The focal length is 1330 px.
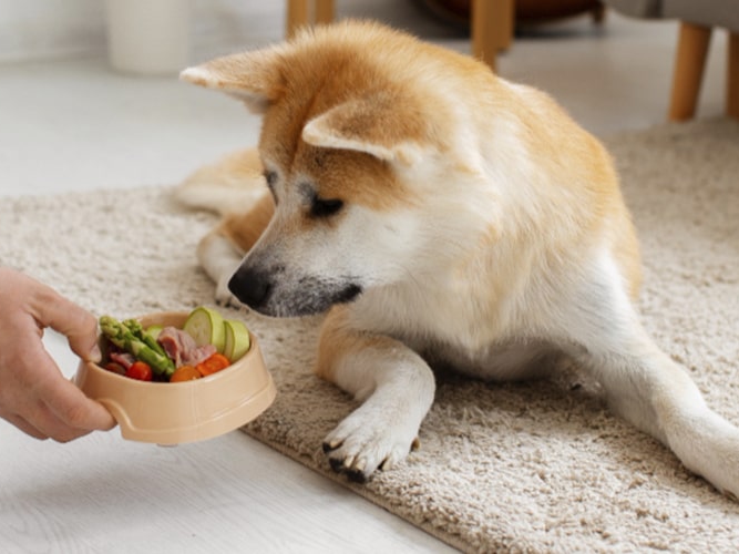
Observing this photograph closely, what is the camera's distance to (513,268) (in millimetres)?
1509

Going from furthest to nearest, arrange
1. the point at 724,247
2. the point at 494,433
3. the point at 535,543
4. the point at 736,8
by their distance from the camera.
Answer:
the point at 736,8 → the point at 724,247 → the point at 494,433 → the point at 535,543

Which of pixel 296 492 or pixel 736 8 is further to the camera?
pixel 736 8

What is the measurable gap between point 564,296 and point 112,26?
96.9 inches

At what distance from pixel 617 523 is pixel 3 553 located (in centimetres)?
61

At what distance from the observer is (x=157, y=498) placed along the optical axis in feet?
4.70

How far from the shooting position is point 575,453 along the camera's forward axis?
1.50m

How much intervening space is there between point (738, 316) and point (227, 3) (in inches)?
98.7

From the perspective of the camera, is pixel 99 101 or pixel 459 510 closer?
pixel 459 510

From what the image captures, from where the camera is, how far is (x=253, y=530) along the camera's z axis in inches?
53.7

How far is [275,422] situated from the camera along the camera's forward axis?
1.56 meters

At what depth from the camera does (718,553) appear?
1.28m

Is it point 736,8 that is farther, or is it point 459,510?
point 736,8

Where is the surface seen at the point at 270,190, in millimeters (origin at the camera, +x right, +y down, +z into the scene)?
(-115, -102, 1557)

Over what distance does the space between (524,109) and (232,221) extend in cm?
74

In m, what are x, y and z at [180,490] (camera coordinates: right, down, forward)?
(-0.21, 0.23, 1.45)

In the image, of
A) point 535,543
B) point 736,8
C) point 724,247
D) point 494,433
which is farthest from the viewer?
point 736,8

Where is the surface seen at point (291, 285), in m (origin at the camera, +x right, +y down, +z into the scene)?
(-0.08, 0.01, 1.43)

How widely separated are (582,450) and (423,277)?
0.27 metres

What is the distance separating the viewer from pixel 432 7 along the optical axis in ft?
13.8

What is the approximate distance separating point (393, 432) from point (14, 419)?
418 millimetres

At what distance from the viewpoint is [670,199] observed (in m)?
2.55

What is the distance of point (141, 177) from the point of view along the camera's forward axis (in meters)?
2.71
